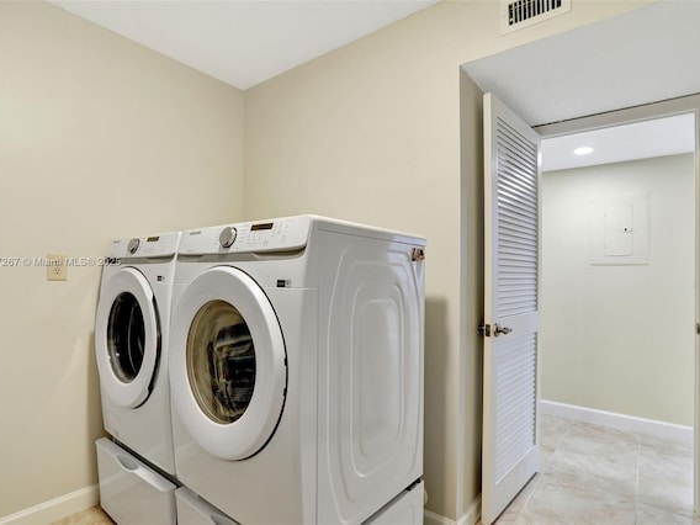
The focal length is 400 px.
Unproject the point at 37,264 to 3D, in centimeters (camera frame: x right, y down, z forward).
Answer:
(-144, 1, 187)

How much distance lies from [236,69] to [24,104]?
1113 millimetres

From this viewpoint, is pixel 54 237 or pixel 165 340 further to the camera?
pixel 54 237

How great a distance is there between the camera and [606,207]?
129 inches

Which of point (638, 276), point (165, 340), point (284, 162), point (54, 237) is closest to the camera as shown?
point (165, 340)

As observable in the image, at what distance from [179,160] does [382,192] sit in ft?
4.20

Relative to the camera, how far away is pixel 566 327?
345 centimetres

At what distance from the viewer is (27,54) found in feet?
6.06

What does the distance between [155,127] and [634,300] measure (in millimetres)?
3661

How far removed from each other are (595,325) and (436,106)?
2.55 m

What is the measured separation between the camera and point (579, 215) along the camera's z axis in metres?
3.41

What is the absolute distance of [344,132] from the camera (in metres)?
2.18

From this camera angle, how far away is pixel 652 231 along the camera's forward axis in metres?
3.09

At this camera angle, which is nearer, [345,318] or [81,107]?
[345,318]

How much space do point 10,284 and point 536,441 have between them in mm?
2843

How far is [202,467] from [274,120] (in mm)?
1998

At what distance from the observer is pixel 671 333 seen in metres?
3.00

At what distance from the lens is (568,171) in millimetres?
3485

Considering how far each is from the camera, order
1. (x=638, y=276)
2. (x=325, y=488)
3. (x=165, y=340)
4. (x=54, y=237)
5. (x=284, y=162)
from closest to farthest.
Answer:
(x=325, y=488)
(x=165, y=340)
(x=54, y=237)
(x=284, y=162)
(x=638, y=276)

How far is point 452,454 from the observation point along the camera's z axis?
174 cm

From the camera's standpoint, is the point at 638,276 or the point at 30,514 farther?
the point at 638,276

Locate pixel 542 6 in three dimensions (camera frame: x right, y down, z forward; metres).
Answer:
(0.76, -1.01, 1.55)

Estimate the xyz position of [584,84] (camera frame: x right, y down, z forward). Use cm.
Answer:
(111, -84, 186)
